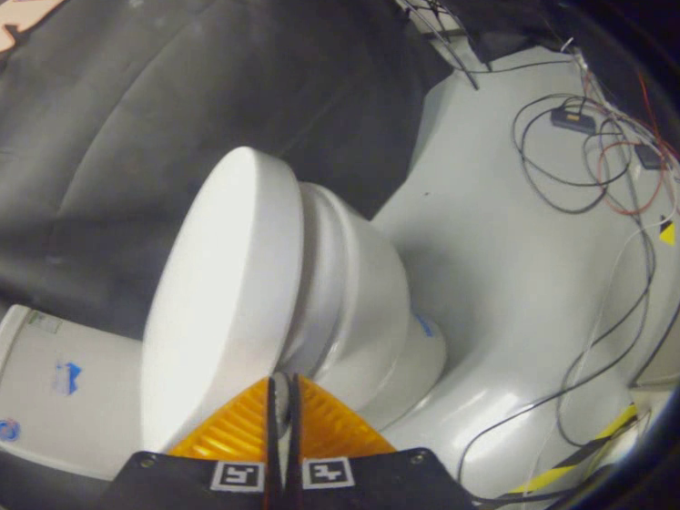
the white tank at (56, 384) depth (from camera)	26 cm
pixel (94, 376) → pixel (76, 376) length	3 cm
pixel (260, 144) or the white floor at (512, 276) nearer camera	The white floor at (512, 276)
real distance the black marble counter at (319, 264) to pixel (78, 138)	Not in the image
